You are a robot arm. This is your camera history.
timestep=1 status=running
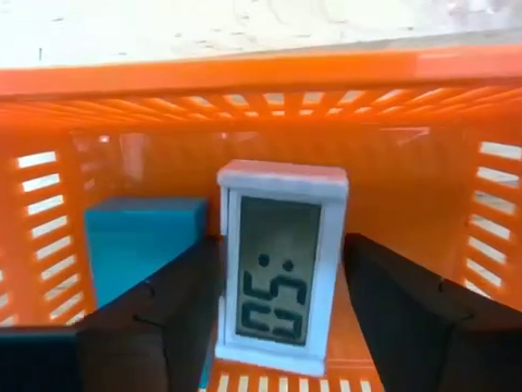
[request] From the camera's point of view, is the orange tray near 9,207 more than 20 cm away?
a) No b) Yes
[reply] a
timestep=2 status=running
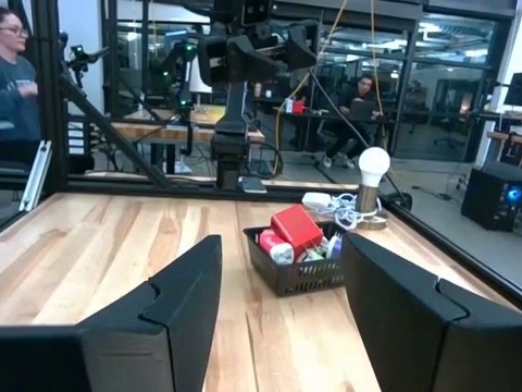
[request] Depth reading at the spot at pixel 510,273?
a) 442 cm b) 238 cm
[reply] b
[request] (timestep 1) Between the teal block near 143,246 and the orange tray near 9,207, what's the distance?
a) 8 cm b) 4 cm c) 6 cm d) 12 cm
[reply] b
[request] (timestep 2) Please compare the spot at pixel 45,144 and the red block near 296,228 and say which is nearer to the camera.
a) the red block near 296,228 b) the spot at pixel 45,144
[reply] a
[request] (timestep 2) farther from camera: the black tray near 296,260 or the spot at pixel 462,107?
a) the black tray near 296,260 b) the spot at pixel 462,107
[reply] b
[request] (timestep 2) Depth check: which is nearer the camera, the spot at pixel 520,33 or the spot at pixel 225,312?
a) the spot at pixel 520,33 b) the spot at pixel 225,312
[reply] b
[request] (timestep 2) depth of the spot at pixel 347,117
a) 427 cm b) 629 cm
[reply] a
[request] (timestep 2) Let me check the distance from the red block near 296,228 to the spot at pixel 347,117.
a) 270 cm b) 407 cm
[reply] b
